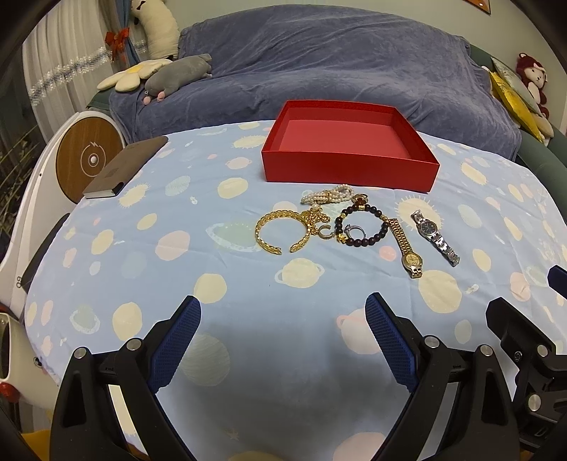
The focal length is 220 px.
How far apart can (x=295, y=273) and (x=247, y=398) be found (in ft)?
0.40

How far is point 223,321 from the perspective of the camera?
0.586ft

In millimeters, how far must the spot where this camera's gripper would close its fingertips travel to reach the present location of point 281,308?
59

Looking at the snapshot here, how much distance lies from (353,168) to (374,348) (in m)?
0.21

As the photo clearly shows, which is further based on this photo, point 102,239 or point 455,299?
point 102,239

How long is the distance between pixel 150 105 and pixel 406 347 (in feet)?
4.25

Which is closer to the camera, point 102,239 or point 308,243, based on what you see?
point 308,243

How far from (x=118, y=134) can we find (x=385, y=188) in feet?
4.11

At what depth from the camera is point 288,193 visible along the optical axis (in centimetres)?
27.9

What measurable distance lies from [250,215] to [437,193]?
0.27 meters

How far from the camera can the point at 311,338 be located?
165 mm

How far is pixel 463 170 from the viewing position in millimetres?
300

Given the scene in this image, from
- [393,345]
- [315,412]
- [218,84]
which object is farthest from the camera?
[218,84]

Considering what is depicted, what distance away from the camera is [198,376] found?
0.15 meters

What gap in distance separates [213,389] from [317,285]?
12.9 cm

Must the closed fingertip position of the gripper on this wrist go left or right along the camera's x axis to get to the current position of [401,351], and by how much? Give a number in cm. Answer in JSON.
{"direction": "right", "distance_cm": 4.5}

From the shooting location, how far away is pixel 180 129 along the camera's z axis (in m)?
0.86

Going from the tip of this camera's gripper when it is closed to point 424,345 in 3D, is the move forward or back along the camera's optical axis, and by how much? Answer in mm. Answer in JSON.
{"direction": "back", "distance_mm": 67}

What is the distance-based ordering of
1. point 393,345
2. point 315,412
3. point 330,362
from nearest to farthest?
point 393,345 < point 315,412 < point 330,362

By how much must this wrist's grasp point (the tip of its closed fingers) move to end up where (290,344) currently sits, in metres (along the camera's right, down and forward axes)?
(0.005, 0.050, 0.033)

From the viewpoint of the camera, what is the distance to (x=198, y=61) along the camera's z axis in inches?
34.95

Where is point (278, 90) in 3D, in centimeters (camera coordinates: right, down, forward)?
(-2.4, -59.1, 73.8)

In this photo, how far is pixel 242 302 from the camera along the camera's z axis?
0.623 ft

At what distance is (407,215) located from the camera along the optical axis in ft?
0.79

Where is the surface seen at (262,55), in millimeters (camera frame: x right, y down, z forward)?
(-129, -1038, 925)

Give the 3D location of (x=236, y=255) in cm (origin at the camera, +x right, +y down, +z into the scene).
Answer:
(-5.0, 1.7, 22.3)
